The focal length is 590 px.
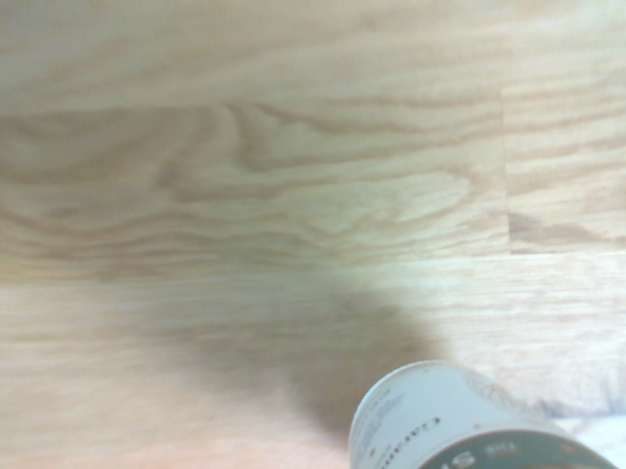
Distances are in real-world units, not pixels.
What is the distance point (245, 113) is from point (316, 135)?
22 mm

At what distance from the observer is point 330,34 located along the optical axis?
0.565 ft

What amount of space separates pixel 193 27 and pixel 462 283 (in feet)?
0.355

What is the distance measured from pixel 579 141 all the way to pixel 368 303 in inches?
3.04

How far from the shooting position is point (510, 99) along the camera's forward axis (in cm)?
17.3

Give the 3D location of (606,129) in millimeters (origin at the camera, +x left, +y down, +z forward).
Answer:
(-85, -29, 173)

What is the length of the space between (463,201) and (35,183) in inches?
4.89

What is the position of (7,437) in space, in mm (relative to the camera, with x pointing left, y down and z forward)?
(90, 61, 176)

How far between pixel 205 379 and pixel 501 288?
9.1 cm

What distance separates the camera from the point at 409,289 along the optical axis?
0.174 metres

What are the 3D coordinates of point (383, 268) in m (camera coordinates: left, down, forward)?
(-0.021, 0.012, 0.174)

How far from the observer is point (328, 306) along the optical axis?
0.174 metres

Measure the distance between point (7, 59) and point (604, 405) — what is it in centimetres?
20.1

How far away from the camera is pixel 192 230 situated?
174 mm

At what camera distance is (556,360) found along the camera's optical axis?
0.576ft

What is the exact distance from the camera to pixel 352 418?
17.1 centimetres

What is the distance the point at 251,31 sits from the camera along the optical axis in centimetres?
17.3

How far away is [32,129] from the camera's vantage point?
0.173m
